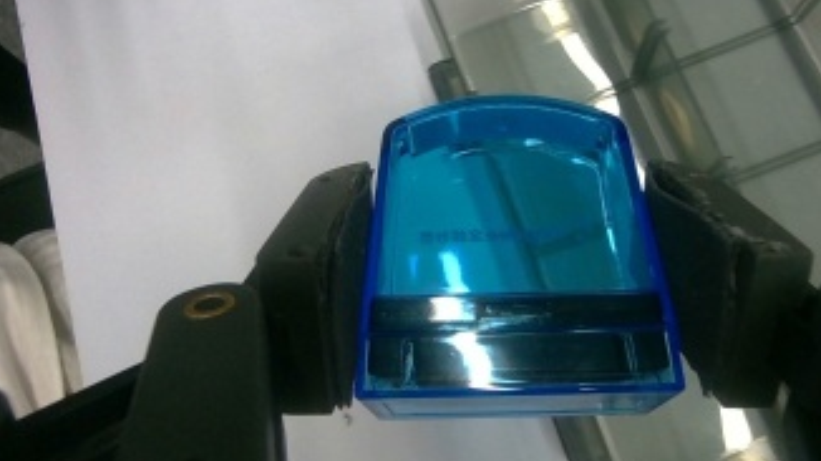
The physical width of the blue case comes out to 1.9 in.
